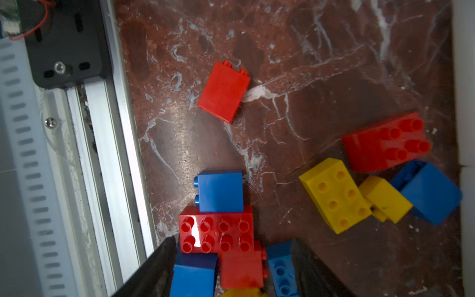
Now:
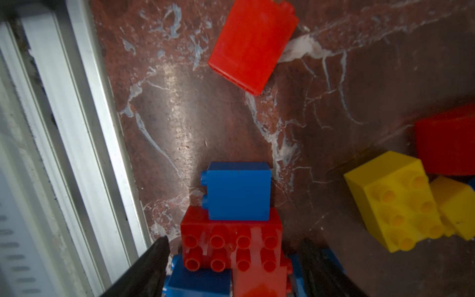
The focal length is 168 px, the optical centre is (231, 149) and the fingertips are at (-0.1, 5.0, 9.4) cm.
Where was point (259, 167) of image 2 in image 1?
[234, 171]
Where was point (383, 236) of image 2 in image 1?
[328, 220]
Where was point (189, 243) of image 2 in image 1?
[184, 229]
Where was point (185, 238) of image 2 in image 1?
[181, 226]
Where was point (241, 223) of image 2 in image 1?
[222, 214]
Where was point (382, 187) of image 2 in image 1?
[318, 180]
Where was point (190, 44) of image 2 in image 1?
[187, 94]
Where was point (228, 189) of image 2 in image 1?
[213, 188]
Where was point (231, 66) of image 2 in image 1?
[212, 106]
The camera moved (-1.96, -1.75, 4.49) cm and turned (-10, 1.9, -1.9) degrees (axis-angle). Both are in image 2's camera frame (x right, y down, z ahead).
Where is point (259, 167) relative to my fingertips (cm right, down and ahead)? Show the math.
In image 1: (234, 171)
Lens distortion: small
Without the rotation = (234, 171) rotated by (10, -1.9, 1.9) degrees = (228, 142)
Disparity in x = 228 - 259 = -31 px
Pixels from centre = 228 - 231 = -3 px
Depth = (focal length * move right - pixels from centre * move ahead) / disparity = (168 * (-1.96) - (-3) * 4.49) / (-31) = (-329.28 - (-13.47)) / (-31) = -315.81 / (-31) = 10.2 cm
Right of the camera = (x - centre x) * depth / focal length = (259 - 231) * 10.2 / 168 = 1.7 cm
Down from the camera = (y - centre y) * depth / focal length = (167 - 149) * 10.2 / 168 = 1.1 cm
From the fingertips = (right, down, depth) - fingertips = (1.7, 1.1, 10.2) - (-0.1, 5.0, 9.4) = (1.8, -3.9, 0.8) cm
Between the fingers? no
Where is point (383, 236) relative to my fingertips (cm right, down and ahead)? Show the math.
In image 1: (328, 220)
Lens distortion: small
Without the rotation = (328, 220) rotated by (10, -1.9, 1.9) degrees = (314, 189)
Disparity in x = 314 - 383 = -69 px
Pixels from centre = 314 - 231 = 83 px
Depth = (focal length * move right - pixels from centre * move ahead) / disparity = (168 * (-1.96) - 83 * 4.49) / (-69) = (-329.28 - 372.67) / (-69) = -701.95 / (-69) = 10.2 cm
Right of the camera ≈ 9.3 cm
Down from the camera ≈ 5.0 cm
From the fingertips = (right, down, depth) - fingertips = (9.3, 5.0, 10.2) - (-0.1, 5.0, 9.4) = (9.4, 0.0, 0.8) cm
Between the fingers? no
